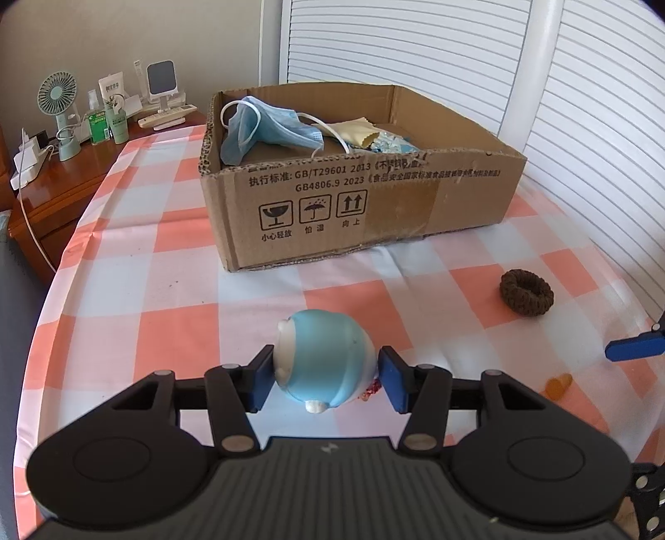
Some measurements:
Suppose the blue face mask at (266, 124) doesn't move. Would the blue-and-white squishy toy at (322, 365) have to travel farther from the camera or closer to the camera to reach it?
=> farther
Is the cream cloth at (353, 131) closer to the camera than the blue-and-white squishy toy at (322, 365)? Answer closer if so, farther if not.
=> farther
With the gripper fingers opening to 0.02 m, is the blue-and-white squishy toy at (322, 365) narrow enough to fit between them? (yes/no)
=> no
